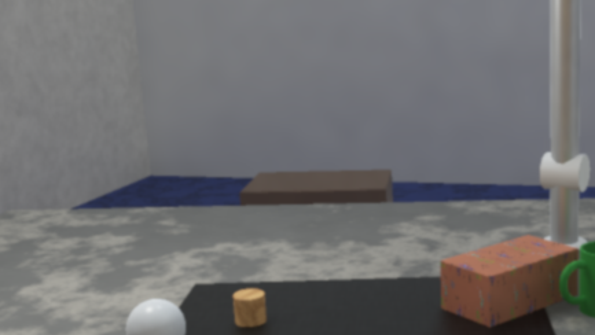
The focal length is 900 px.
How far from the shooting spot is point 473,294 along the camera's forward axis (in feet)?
3.58

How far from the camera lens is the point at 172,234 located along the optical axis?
5.246ft

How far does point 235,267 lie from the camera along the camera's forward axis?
138.9 centimetres

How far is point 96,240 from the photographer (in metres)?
1.59

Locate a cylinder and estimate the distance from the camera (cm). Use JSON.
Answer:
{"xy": [249, 308], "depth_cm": 113.2}

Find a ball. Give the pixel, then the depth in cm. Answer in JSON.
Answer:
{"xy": [155, 328], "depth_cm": 103.6}

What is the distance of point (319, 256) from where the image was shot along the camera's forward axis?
141.4 centimetres

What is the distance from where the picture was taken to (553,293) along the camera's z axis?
3.709 ft

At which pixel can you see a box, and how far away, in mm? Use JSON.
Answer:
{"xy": [506, 279], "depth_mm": 1078}
